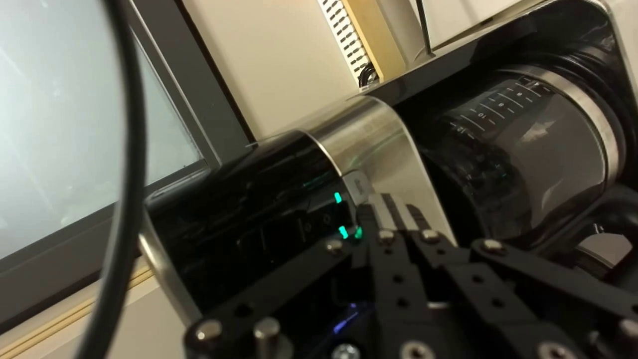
Query: In terms of distance from the camera, does the spot at pixel [88, 227] exceed the small grey button at [355, 186]?
Result: yes
Query: Estimate depth: the spot at pixel [604, 163].
Result: 9.7in
Query: Need to know the nearer one: the spot at pixel [169, 154] or the spot at pixel [378, 343].
Result: the spot at pixel [378, 343]
Query: Which has the lower depth value, the spot at pixel [580, 157] or the spot at pixel [257, 320]?
Result: the spot at pixel [257, 320]
Query: The spot at pixel [519, 87] closer than 6.4in to the lens?
Result: no
Query: how far between the spot at pixel [519, 87] and the spot at pixel [604, 163]
Result: 3.0in
